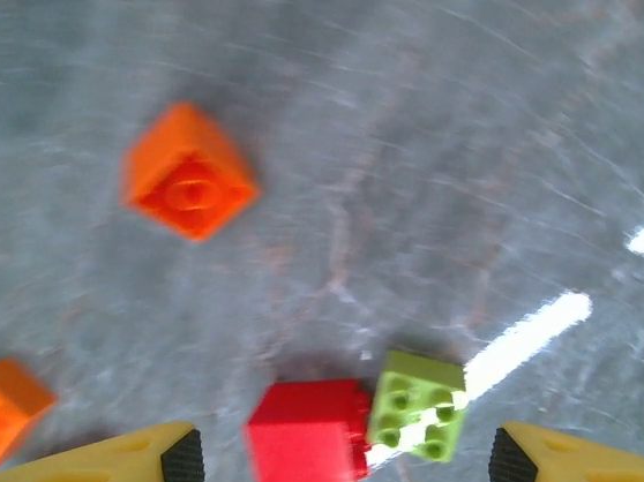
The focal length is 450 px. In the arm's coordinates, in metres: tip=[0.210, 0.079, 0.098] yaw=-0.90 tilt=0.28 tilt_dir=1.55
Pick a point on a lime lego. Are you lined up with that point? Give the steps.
Lime lego: pixel (420, 404)
Spot straight below the gripper: (393, 303)
Error right in the picture ≈ 0.013 m
Error up in the picture ≈ -0.031 m
Picture right, in the arm's axes = (cos(yaw), sin(yaw)) = (cos(-0.90), sin(-0.90)) = (0.622, -0.783)
Picture up, in the arm's axes = (-sin(yaw), cos(yaw)) = (0.783, 0.622)
Move = error right * picture right + error up * picture up = 0.013 * (0.622, -0.783) + (-0.031) * (0.783, 0.622) = (-0.016, -0.029) m
New position = tip + move = (0.210, 0.079) + (-0.016, -0.029) = (0.194, 0.050) m
Distance to move = sqrt((-0.016)^2 + (-0.029)^2) = 0.033 m
Lined up (within 0.02 m)? 0.033 >= 0.02, so no
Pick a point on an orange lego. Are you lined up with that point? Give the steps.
Orange lego: pixel (189, 171)
Spot straight below the gripper: (393, 303)
Error right in the picture ≈ -0.066 m
Error up in the picture ≈ 0.051 m
Picture right, in the arm's axes = (cos(yaw), sin(yaw)) = (cos(-0.90), sin(-0.90)) = (0.622, -0.783)
Picture up, in the arm's axes = (-sin(yaw), cos(yaw)) = (0.783, 0.622)
Move = error right * picture right + error up * picture up = -0.066 * (0.622, -0.783) + 0.051 * (0.783, 0.622) = (-0.001, 0.083) m
New position = tip + move = (0.210, 0.079) + (-0.001, 0.083) = (0.209, 0.162) m
Distance to move = sqrt((-0.001)^2 + 0.083^2) = 0.083 m
Lined up (within 0.02 m)? 0.083 >= 0.02, so no
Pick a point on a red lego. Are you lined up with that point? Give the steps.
Red lego: pixel (308, 436)
Spot straight below the gripper: (393, 303)
Error right in the picture ≈ -0.025 m
Error up in the picture ≈ -0.041 m
Picture right, in the arm's axes = (cos(yaw), sin(yaw)) = (cos(-0.90), sin(-0.90)) = (0.622, -0.783)
Picture up, in the arm's axes = (-sin(yaw), cos(yaw)) = (0.783, 0.622)
Move = error right * picture right + error up * picture up = -0.025 * (0.622, -0.783) + (-0.041) * (0.783, 0.622) = (-0.048, -0.006) m
New position = tip + move = (0.210, 0.079) + (-0.048, -0.006) = (0.162, 0.073) m
Distance to move = sqrt((-0.048)^2 + (-0.006)^2) = 0.048 m
Lined up (within 0.02 m)? 0.048 >= 0.02, so no
